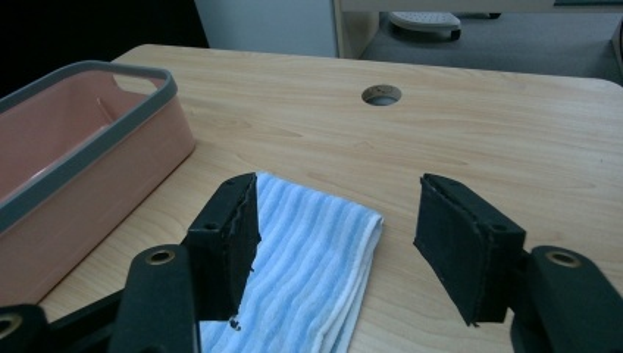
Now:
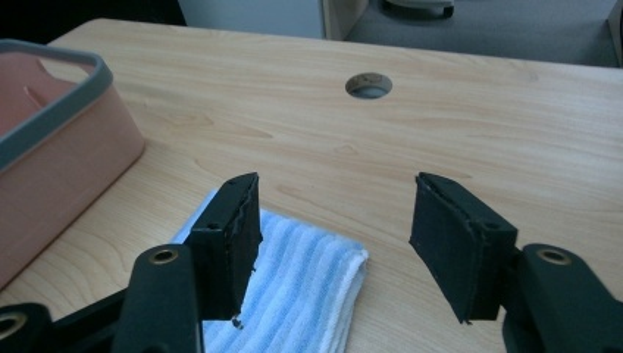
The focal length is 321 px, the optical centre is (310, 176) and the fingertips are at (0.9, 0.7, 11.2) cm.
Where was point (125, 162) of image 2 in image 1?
[181, 156]
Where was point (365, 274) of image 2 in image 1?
[380, 232]
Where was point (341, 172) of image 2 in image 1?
[360, 162]
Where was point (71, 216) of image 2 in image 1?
[141, 197]
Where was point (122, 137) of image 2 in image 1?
[181, 135]
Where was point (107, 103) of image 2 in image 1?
[173, 108]
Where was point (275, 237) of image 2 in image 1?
[309, 208]
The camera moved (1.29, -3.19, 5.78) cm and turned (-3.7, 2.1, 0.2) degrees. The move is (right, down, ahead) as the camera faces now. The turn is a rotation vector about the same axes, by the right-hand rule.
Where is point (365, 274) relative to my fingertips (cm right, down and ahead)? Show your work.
In image 1: (380, 232)
Lens distortion: small
Without the rotation = (380, 232) rotated by (3.7, -2.1, -0.2) degrees = (367, 210)
Shift in y = 210 − 274 = -64 px
Pixels from centre = 210 − 176 = 34 px
Depth = (focal length × move down − pixels from centre × move ahead) / shift = (321 × (-3.19) − 34 × 5.78) / (-64) = (-1023.99 − 196.52) / (-64) = -1220.51 / (-64) = 19.1 cm
Right of the camera = (x − centre x) × depth / focal length = (365 − 310) × 19.1 / 321 = 3.3 cm
Down from the camera = (y − centre y) × depth / focal length = (274 − 176) × 19.1 / 321 = 5.8 cm
From the fingertips = (right, down, depth) − fingertips = (3.3, 5.8, 19.1) − (0.9, 0.7, 11.2) = (2.4, 5.1, 7.9) cm
Would closing now pinch that exact spot? no
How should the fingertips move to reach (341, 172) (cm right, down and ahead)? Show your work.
In image 1: (360, 162)
Lens distortion: small
Without the rotation = (360, 162) rotated by (3.7, -2.1, -0.2) degrees = (348, 141)
Shift in y = 141 − 172 = -31 px
Pixels from centre = 141 − 176 = -35 px
Depth = (focal length × move down − pixels from centre × move ahead) / shift = (321 × (-3.19) − (-35) × 5.78) / (-31) = (-1023.99 − (-202.3)) / (-31) = -821.69 / (-31) = 26.5 cm
Right of the camera = (x − centre x) × depth / focal length = (341 − 310) × 26.5 / 321 = 2.6 cm
Down from the camera = (y − centre y) × depth / focal length = (172 − 176) × 26.5 / 321 = -0.3 cm
From the fingertips = (right, down, depth) − fingertips = (2.6, -0.3, 26.5) − (0.9, 0.7, 11.2) = (1.7, -1.0, 15.3) cm
Would closing now pinch that exact spot? no
